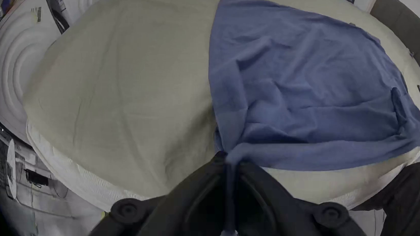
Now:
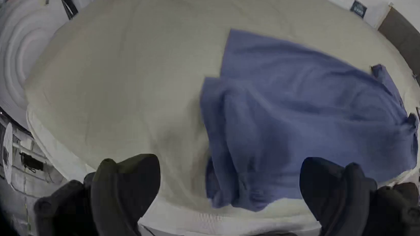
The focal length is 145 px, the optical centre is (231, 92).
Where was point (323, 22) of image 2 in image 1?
[309, 8]
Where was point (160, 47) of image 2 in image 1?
[141, 46]
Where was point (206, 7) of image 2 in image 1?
[187, 5]
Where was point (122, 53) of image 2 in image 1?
[108, 56]
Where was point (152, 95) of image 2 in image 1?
[132, 90]
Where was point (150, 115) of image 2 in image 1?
[129, 109]
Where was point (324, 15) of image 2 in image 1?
[310, 3]
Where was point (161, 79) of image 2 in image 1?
[140, 74]
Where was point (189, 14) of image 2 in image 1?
[170, 13]
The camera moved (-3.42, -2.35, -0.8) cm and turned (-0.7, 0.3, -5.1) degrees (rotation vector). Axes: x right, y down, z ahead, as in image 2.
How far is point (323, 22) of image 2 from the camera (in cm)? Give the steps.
Same point in image 1: (309, 8)
Lens distortion: too large to triangulate
Depth by eye ≈ 43.1 cm
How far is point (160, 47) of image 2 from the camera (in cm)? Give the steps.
Same point in image 1: (141, 46)
Lens distortion: too large to triangulate
Depth by eye ≈ 24.7 cm
